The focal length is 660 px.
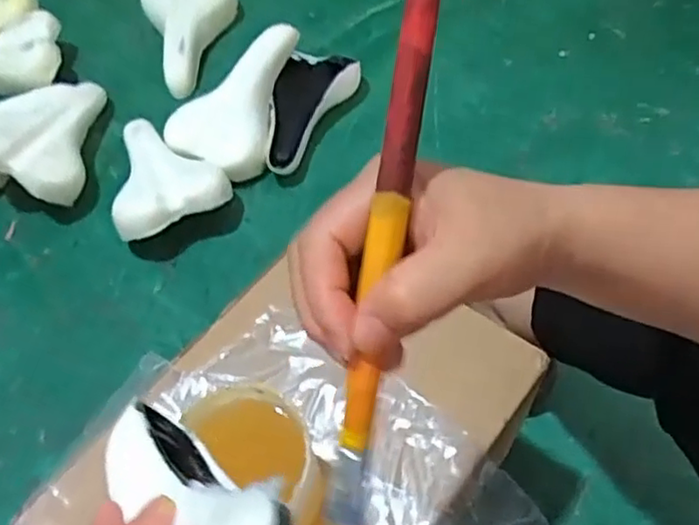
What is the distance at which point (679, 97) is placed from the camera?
3.433ft

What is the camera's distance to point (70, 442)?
764mm

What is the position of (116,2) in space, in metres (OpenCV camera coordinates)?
(-0.439, -0.490, 1.256)

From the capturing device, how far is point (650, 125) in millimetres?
1032

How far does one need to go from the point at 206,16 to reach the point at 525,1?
54.9cm

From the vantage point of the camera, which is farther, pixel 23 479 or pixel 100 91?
pixel 100 91

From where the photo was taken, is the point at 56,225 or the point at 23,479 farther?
the point at 56,225

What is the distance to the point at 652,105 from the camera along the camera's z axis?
1.045 meters

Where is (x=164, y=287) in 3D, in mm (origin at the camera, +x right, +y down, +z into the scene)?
(-245, 34, 875)

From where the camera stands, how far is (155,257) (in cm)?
90.7

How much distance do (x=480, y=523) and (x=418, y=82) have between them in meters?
0.342

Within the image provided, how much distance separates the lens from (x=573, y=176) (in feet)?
3.256

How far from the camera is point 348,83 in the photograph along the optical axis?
1.029 m

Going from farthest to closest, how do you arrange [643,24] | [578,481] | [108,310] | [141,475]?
[643,24] → [108,310] → [578,481] → [141,475]

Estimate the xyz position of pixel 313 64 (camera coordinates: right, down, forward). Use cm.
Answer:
(-5.9, -32.3, 108.4)

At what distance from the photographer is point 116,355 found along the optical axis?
82.0 centimetres

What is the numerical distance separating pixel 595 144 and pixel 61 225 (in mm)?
801

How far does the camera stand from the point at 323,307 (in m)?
0.250

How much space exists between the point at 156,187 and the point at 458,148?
17.75 inches

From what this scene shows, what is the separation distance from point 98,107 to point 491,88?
616 mm

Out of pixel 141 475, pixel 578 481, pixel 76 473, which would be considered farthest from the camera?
pixel 578 481

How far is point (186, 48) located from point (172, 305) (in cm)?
44.4

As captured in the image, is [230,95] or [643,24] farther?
[643,24]
